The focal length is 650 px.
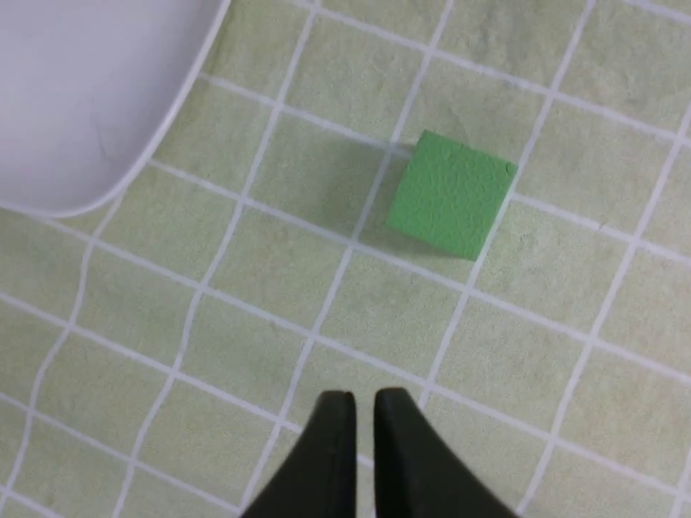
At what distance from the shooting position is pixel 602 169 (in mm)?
248

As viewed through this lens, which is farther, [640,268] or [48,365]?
[48,365]

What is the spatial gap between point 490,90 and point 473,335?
0.095m

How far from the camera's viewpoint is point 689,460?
242 mm

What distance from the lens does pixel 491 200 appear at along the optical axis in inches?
8.60

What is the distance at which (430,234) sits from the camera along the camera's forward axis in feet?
0.725

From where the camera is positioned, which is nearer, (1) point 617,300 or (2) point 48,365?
(1) point 617,300

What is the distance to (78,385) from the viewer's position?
10.80 inches

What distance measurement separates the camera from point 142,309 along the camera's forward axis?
0.271 meters

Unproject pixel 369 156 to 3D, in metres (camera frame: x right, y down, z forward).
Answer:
(0.010, -0.041, 0.260)

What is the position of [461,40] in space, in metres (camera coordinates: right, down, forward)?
(0.045, -0.085, 0.256)

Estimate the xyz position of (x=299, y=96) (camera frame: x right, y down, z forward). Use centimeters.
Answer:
(-1.9, -6.6, 26.3)

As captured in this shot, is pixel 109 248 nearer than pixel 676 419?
No

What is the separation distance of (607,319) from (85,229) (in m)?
0.212

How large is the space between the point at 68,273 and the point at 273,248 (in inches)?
3.54

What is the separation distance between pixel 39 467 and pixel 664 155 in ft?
0.922

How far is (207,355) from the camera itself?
0.267 m

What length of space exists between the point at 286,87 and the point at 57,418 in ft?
0.555

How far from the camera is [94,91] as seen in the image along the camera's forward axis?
26.9 centimetres

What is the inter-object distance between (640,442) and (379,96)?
0.540 feet

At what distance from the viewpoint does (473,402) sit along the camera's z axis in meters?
0.252
